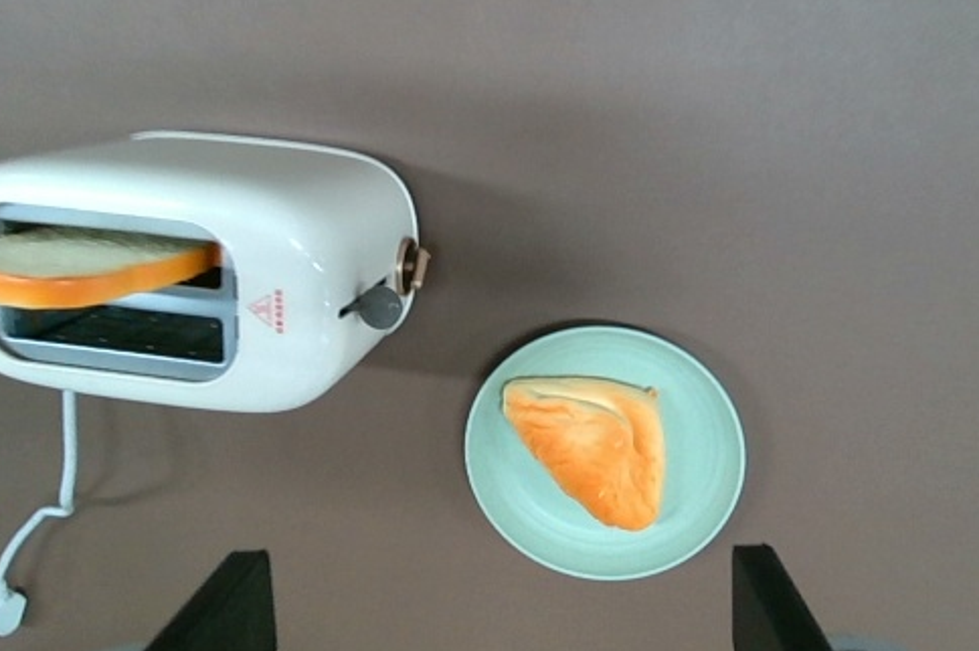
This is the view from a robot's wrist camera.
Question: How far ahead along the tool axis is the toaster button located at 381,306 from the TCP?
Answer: Roughly 273 millimeters.

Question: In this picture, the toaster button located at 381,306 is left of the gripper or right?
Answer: Left.

